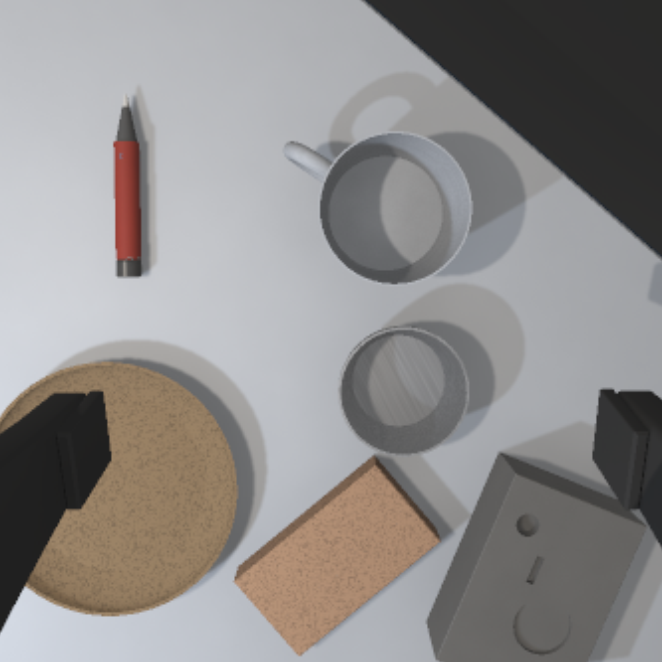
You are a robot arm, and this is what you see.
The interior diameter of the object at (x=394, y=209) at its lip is 8.0 cm.
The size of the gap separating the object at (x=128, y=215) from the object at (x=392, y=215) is 9.5 cm.
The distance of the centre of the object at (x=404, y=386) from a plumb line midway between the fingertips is 6.9 cm.
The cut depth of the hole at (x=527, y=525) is 0.7 cm.
